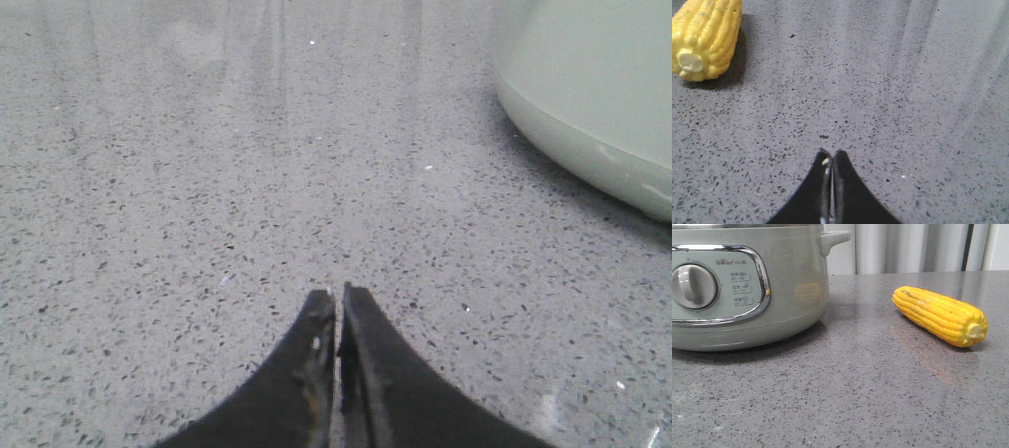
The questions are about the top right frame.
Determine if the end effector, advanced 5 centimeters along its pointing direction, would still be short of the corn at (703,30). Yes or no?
Yes
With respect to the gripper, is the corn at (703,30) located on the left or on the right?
Left
